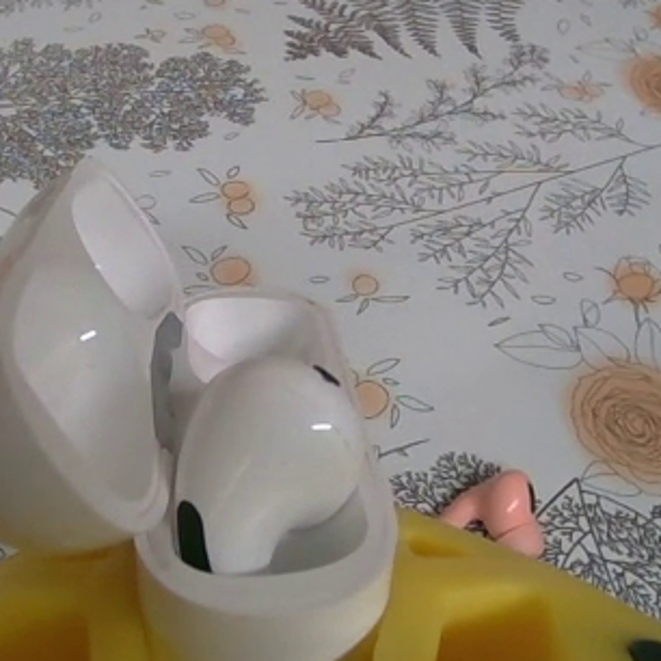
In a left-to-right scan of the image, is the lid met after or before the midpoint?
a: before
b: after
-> a
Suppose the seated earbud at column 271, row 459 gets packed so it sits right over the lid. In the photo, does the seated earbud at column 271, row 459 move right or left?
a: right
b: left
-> b
